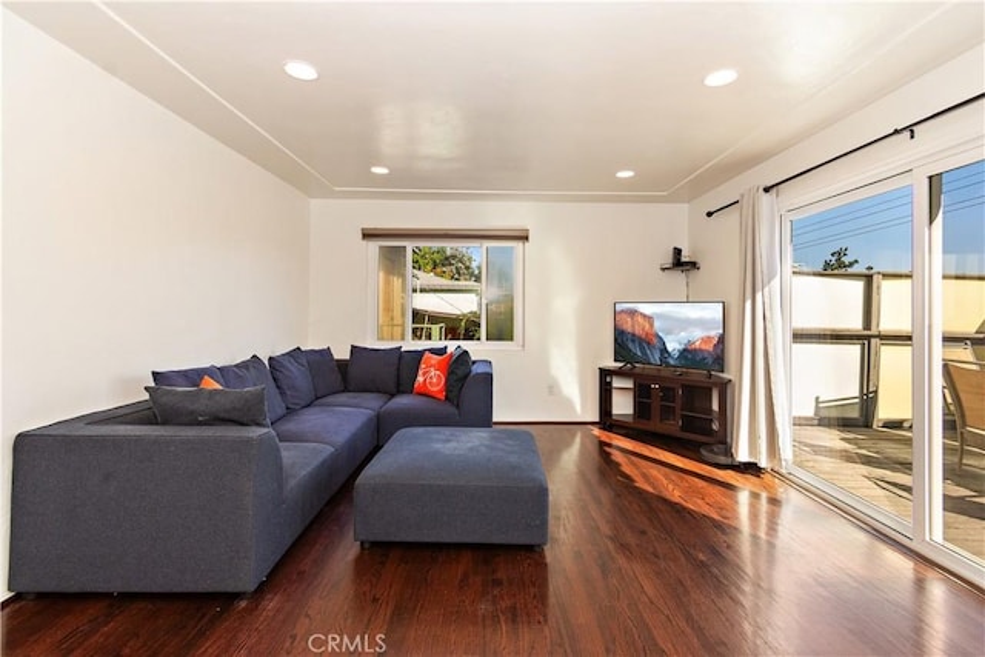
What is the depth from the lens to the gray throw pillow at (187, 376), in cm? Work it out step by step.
Opposite edges: (152, 380), (221, 374)
Physical span across the line of sight ≈ 37.5 cm
Apparent span = sqrt((221 - 152)^2 + (380 - 374)^2) = 69 px
Focal length ≈ 450 px
Distance from the camera = focal length * physical span / apparent span = 450 * 37.5 / 69 = 244.6 cm
